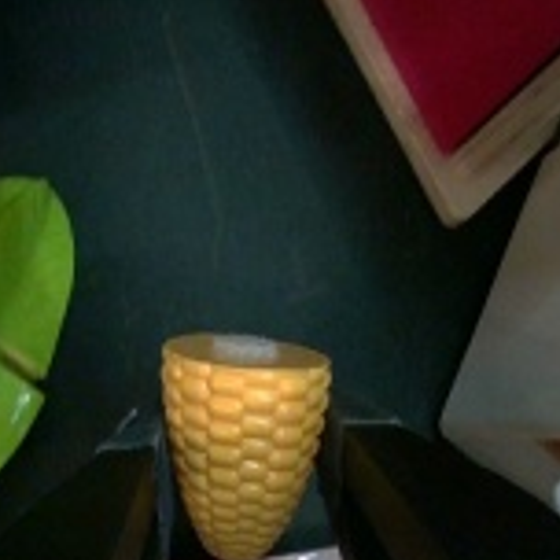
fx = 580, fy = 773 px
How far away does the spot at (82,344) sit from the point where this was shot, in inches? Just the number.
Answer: 7.3
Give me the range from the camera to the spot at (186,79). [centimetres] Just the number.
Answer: 21.0
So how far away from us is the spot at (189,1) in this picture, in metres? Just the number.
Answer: 0.215
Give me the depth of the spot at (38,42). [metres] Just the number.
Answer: 0.199
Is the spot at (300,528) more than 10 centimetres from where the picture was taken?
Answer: Yes.
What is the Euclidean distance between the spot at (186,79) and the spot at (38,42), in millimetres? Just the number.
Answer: 52
